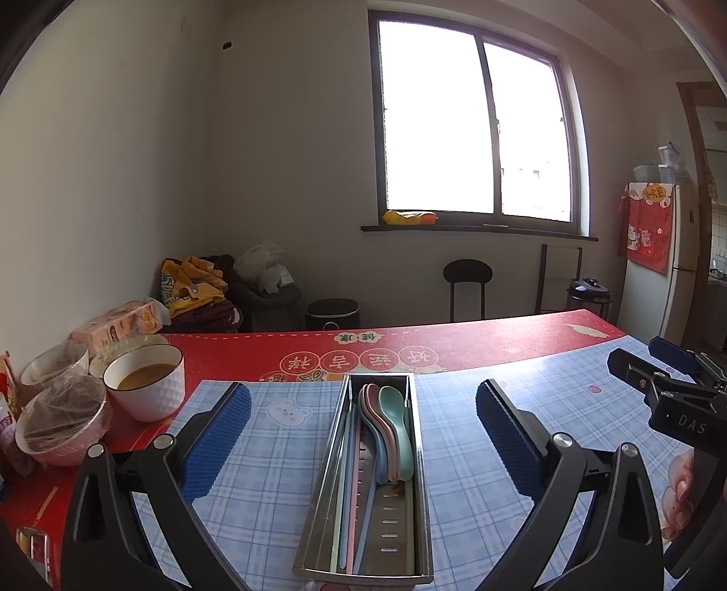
> Depth estimate for the spot at <434, 305>, please. Tell me briefly.
53.9 in from the camera.
> Tell me: the spot at <341, 425> or the spot at <420, 221>, which is nearer the camera? Tell me briefly.
The nearer one is the spot at <341, 425>.
> Is the spot at <174, 100> farther from the camera than the spot at <280, 153>, or is it the other way around? Tell me briefly.
The spot at <280, 153>, I'd say.
> Kindly provide the distance between the spot at <468, 163> and the spot at <174, 100>. Tell me briefly.
My estimate is 58.4 in.
> Which lies at the greater depth: the spot at <376, 88> or the spot at <468, 163>? Tell me briefly.
It would be the spot at <468, 163>.
